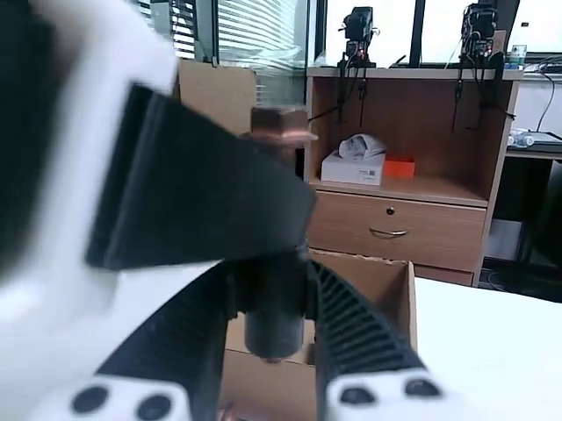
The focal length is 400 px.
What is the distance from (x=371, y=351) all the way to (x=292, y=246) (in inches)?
1.63

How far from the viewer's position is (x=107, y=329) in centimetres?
31.7

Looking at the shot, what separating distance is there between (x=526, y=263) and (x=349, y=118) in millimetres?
786

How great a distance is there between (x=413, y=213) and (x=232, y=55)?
0.661 m

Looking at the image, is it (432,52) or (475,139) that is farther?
(432,52)

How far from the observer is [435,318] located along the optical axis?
0.325m

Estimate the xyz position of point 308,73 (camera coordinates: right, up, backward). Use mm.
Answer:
(72, 313, -939)

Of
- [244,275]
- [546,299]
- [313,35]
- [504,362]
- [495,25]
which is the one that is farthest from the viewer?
[313,35]

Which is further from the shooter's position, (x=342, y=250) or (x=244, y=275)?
(x=342, y=250)

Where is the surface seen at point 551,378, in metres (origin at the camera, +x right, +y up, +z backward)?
(0.183, -0.115, -0.263)

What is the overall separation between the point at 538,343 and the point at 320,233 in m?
0.706

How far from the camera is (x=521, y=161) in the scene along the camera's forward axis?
1.236m

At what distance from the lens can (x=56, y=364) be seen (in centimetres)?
28.0

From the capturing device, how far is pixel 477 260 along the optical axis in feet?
2.928

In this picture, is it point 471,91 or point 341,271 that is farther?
point 471,91

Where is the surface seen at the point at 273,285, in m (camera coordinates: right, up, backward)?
(-0.001, -0.025, -0.123)

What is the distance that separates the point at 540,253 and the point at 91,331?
1391mm

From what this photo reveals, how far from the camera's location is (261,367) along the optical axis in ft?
0.735

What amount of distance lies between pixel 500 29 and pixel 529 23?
600 millimetres

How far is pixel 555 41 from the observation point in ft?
4.232

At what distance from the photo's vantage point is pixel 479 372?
27.0 centimetres

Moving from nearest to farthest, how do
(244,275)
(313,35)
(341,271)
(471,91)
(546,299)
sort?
(244,275), (341,271), (471,91), (546,299), (313,35)

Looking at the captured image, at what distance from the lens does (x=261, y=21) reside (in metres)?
1.208
